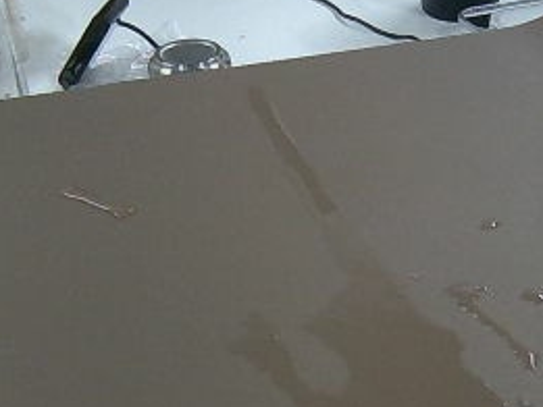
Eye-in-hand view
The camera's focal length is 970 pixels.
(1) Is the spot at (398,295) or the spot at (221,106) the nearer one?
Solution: spot at (398,295)
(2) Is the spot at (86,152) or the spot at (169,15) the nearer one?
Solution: spot at (86,152)
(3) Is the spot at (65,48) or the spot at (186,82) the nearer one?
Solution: spot at (186,82)
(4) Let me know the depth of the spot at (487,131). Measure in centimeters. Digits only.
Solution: 46.0
